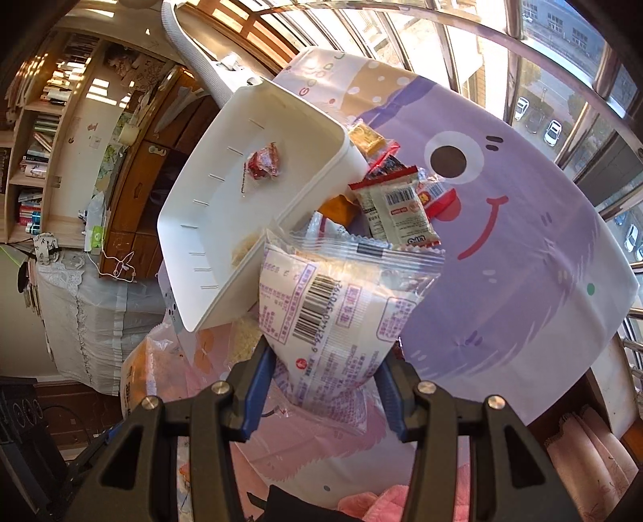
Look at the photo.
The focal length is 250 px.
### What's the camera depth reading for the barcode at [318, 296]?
About 8.6 cm

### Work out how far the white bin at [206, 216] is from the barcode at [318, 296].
About 40.5 cm

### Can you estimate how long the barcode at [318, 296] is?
About 2.5 cm

